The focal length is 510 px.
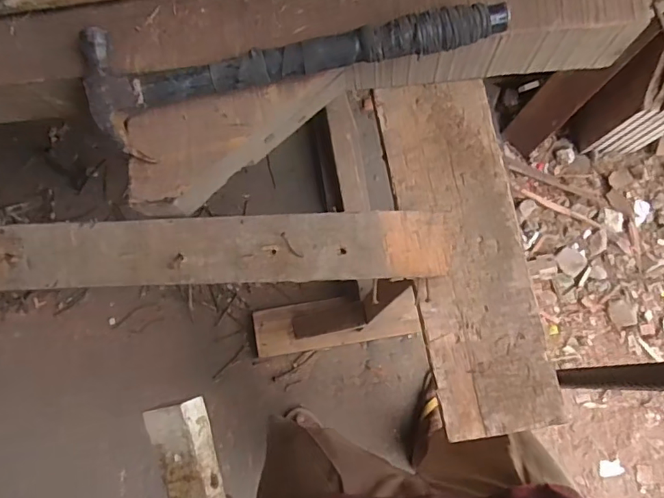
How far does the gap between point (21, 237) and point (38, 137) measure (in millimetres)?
966

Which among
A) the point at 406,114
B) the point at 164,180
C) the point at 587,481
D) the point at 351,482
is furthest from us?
the point at 587,481

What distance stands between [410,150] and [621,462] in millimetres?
1110

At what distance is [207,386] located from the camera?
3.981 feet

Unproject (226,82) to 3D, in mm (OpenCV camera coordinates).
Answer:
(-84, -132, 408)

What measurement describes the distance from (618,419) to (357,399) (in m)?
0.622

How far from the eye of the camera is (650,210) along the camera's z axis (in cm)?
126.3

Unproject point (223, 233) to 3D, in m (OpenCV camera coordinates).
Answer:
(-0.092, -0.013, 0.439)

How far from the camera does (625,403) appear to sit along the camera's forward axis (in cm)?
122.4

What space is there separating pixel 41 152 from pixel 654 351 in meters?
1.568

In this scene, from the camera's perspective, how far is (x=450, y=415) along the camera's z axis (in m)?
0.445

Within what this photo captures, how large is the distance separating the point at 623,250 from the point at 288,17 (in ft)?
3.720

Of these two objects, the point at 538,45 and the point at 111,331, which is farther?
the point at 111,331

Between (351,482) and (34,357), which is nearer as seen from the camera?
(351,482)

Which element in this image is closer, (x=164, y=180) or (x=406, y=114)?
(x=164, y=180)

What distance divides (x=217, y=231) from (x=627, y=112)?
0.979 meters

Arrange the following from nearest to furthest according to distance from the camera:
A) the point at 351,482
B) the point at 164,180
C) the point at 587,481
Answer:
the point at 164,180 < the point at 351,482 < the point at 587,481

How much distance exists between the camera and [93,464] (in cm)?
120.8

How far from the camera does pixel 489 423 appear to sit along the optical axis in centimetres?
44.4

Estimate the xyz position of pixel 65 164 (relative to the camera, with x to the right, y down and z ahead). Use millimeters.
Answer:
(-669, -211, 1288)

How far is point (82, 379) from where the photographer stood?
1.238 m

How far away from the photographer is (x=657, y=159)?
126.2 centimetres

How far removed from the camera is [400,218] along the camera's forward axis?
0.435 m
